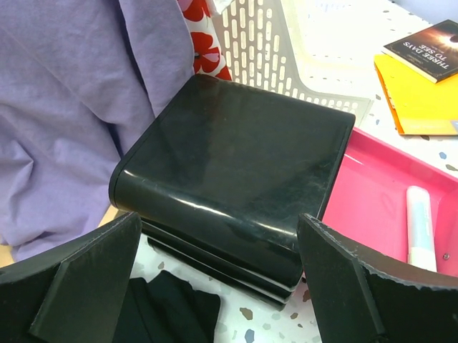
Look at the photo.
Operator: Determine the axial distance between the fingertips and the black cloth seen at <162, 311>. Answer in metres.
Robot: 0.010 m
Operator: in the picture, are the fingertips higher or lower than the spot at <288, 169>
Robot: Lower
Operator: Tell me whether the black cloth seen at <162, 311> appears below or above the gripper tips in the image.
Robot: Below
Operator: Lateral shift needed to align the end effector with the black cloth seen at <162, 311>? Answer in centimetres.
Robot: Left 7.0 cm
